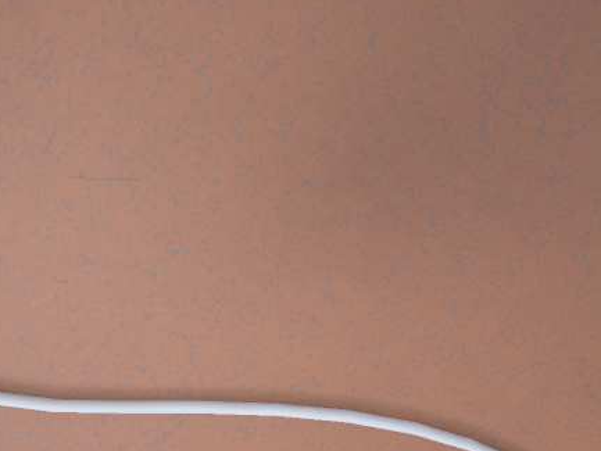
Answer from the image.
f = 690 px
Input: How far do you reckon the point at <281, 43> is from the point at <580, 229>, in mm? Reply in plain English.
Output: 106 millimetres
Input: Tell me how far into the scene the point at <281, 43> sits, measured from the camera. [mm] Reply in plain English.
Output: Depth: 191 millimetres.
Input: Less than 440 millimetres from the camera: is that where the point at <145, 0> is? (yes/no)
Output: Yes
